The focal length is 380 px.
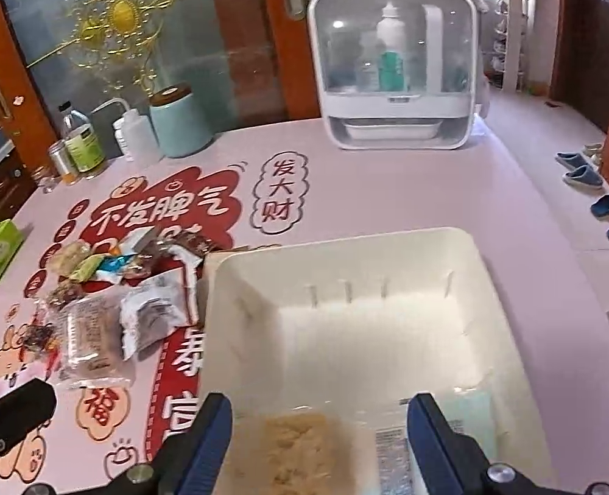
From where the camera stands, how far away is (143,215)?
601 mm

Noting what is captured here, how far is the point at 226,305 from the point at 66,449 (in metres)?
0.261

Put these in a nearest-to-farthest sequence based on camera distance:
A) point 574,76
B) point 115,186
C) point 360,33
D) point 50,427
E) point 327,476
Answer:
1. point 327,476
2. point 50,427
3. point 360,33
4. point 115,186
5. point 574,76

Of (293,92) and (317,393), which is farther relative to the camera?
(293,92)

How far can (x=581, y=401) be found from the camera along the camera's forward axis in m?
0.265

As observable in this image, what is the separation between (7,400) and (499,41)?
11.146ft

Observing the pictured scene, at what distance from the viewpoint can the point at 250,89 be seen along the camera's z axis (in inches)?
30.28

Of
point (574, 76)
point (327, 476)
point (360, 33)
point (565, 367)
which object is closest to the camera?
point (327, 476)

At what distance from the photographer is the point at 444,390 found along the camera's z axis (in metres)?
0.306

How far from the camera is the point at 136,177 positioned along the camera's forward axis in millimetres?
717

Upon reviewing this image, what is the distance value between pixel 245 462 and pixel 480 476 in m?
0.254

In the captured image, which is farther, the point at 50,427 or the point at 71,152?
the point at 71,152

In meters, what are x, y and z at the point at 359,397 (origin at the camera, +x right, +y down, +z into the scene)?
(0.050, 0.136, 0.317)

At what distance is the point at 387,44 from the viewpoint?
1.697 feet

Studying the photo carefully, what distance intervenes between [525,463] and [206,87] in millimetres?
856

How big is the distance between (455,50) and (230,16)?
447 millimetres

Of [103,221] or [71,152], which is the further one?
[71,152]

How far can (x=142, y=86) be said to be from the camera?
0.735 meters

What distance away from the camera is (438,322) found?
0.359 metres

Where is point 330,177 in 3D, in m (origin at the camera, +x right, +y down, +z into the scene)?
(0.041, -0.111, 0.583)

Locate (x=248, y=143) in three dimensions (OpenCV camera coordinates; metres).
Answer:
(-0.111, -0.208, 0.718)

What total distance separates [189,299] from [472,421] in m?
0.312

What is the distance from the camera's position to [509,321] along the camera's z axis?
0.348 metres
